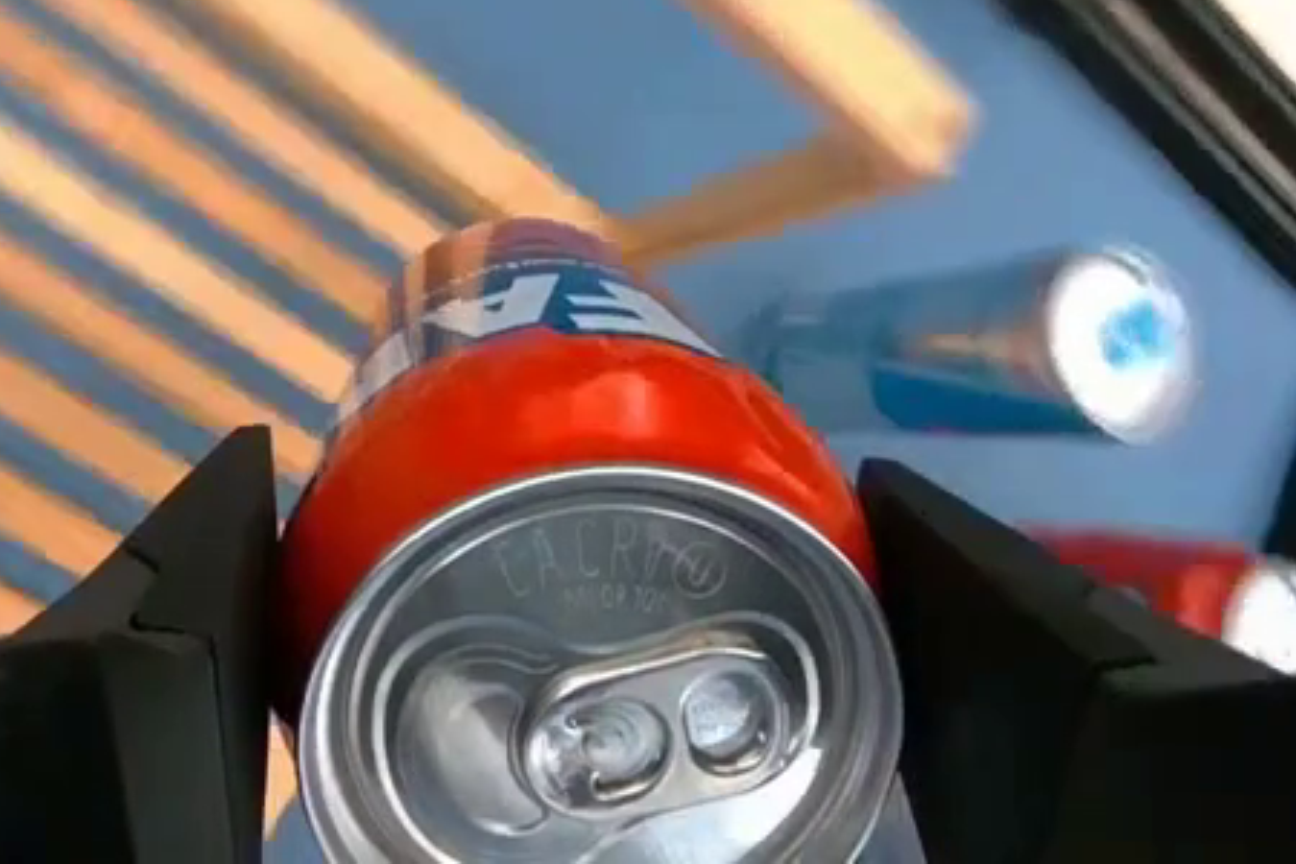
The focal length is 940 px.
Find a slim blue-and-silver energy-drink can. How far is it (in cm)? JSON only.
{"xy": [1029, 347], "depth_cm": 25.2}
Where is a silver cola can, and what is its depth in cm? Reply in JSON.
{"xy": [606, 695], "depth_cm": 8.0}
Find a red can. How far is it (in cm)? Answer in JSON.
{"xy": [1239, 594], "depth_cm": 27.6}
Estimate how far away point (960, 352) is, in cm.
27.5
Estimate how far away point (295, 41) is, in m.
0.29
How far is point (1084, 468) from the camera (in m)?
0.42
